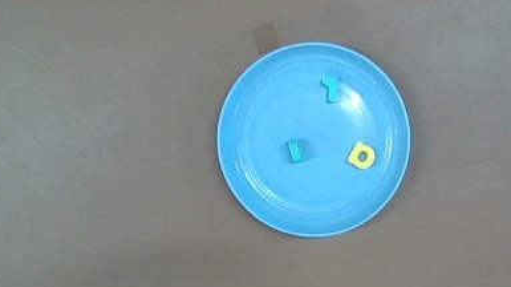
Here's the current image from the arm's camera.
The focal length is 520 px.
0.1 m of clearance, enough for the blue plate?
Nope
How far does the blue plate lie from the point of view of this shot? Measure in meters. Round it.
0.54 m
